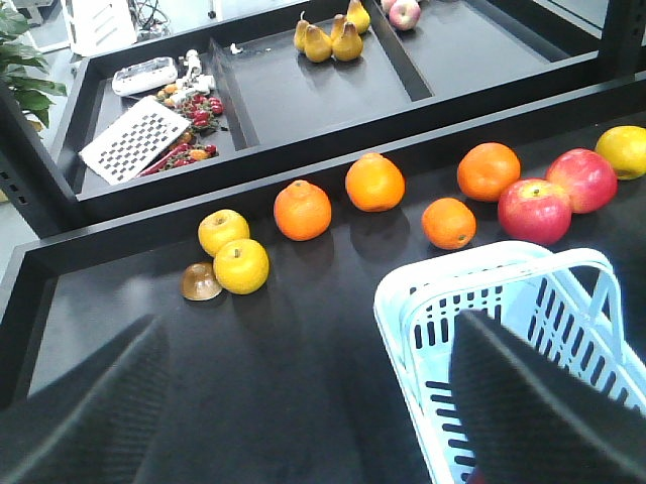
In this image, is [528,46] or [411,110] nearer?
[411,110]

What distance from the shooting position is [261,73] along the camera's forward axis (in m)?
1.28

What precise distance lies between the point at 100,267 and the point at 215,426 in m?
0.39

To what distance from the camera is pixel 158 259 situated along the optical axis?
32.87 inches

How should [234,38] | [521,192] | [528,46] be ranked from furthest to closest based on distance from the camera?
[234,38]
[528,46]
[521,192]

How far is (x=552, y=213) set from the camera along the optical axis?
0.66m

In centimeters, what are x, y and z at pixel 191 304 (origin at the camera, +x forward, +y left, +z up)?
(74.6, 18.1, -12.1)

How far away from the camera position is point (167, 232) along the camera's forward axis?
840 mm

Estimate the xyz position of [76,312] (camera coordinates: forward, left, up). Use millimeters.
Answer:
(776, 365, -138)

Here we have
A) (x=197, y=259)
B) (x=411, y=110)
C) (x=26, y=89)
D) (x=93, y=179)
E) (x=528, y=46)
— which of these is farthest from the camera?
(x=26, y=89)

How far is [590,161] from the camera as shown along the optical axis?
2.252ft

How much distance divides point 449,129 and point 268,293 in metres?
0.41

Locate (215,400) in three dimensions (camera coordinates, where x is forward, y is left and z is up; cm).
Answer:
(62.0, 12.0, -22.1)

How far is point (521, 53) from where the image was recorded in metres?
1.11

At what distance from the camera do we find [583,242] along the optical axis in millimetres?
695

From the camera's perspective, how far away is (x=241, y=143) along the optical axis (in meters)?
1.03

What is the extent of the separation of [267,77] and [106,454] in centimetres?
124.3

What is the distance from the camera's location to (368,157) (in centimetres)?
79.1

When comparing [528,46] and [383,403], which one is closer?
[383,403]

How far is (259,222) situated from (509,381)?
0.78 metres

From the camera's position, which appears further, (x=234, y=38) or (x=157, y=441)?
(x=234, y=38)

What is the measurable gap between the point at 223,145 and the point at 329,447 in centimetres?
69.1

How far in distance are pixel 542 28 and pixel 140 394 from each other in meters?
1.27
